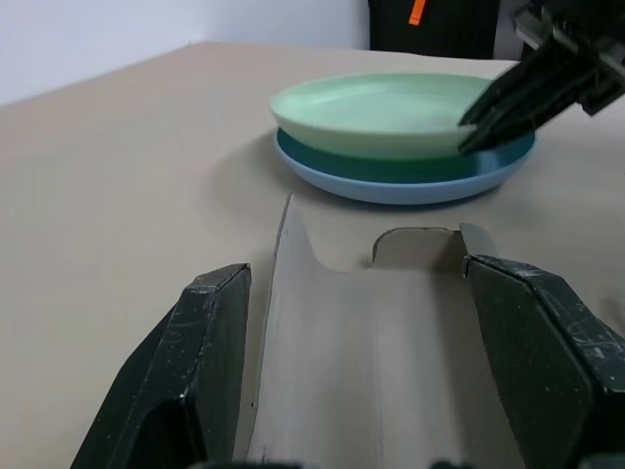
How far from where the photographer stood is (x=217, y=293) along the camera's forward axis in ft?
0.257

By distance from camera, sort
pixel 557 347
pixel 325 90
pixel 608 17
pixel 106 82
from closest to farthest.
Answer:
pixel 557 347
pixel 608 17
pixel 325 90
pixel 106 82

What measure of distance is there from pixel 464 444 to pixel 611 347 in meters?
0.105

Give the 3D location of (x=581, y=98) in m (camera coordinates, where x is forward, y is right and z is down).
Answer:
(0.246, 0.149, -0.075)

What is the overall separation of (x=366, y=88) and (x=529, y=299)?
0.364 meters

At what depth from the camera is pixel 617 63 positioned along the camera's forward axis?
0.201 meters

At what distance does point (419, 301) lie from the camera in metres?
0.212

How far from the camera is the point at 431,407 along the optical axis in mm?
166

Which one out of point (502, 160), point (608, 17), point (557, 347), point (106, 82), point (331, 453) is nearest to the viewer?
point (557, 347)

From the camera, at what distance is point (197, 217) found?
0.297m

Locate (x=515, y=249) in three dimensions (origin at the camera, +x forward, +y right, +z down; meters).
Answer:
(0.241, 0.109, 0.008)

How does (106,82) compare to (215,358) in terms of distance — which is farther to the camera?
(106,82)

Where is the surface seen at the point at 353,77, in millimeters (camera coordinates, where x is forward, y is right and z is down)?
(409, 37, -143)

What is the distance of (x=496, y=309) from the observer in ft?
0.291

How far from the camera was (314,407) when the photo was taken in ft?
0.556

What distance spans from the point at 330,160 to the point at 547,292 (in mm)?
219

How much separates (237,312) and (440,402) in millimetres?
110

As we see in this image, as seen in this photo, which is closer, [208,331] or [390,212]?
[208,331]

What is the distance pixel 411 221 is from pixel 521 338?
195mm

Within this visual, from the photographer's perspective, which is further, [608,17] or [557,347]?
[608,17]

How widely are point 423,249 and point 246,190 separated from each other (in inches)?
5.88

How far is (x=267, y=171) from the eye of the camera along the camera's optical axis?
346 mm

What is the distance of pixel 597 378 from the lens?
6.0cm
